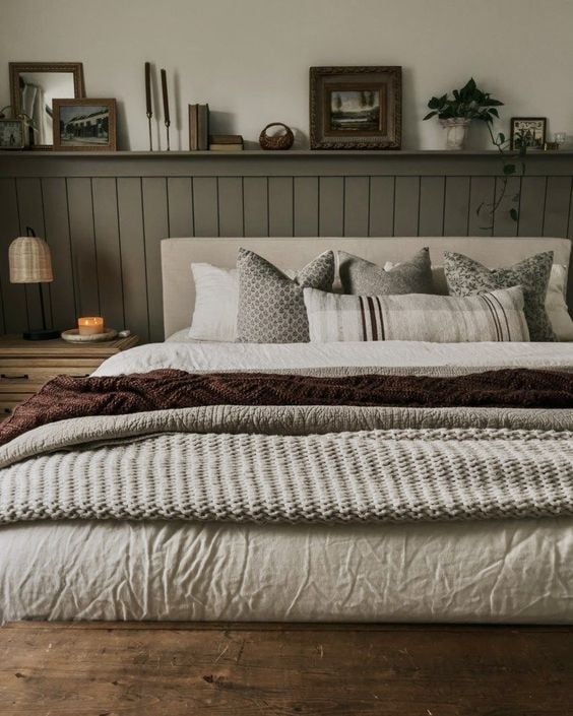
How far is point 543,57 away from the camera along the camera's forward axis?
2998 mm

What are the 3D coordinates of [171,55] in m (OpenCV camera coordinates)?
(-0.53, -1.38, 3.01)

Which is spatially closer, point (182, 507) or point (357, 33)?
point (182, 507)

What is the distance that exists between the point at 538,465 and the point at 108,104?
263 centimetres

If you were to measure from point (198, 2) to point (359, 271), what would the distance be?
1.46 meters

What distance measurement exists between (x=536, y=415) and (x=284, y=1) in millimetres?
2407

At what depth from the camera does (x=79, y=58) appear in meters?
3.02

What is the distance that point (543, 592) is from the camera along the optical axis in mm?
1050

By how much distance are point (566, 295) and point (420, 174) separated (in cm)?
91

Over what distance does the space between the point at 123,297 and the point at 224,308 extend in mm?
763

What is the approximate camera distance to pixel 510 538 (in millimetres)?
1071

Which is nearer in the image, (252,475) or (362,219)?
(252,475)

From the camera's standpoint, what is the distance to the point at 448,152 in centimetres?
299

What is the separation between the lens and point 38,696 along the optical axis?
85cm

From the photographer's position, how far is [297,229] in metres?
3.16

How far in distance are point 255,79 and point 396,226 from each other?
3.09 feet

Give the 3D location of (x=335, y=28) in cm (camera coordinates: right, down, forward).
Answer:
(22, -149, 298)

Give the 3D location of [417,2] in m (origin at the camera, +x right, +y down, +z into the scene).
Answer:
(0.59, -1.59, 2.95)

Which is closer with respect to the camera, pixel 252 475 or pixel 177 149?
pixel 252 475

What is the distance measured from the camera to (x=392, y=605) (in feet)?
3.45

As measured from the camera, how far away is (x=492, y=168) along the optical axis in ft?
10.1
